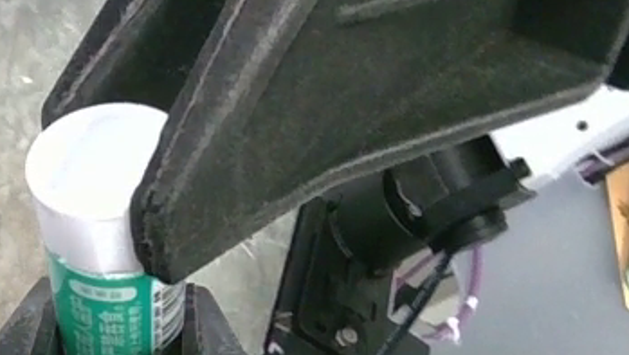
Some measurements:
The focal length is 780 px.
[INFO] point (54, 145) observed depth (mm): 93
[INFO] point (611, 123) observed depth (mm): 461
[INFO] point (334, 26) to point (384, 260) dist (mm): 472
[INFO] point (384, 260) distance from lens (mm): 562
